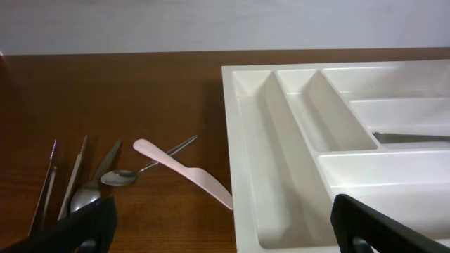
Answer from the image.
For 'the gripper does not have the small spoon at pixel (x=117, y=178) on its ___ side' to be accurate in the camera view, which word goes in the blank, left or right? -> right
If this photo were flipped top-to-bottom, on which side of centre would the small spoon at pixel (x=117, y=178) be: left or right? -> left
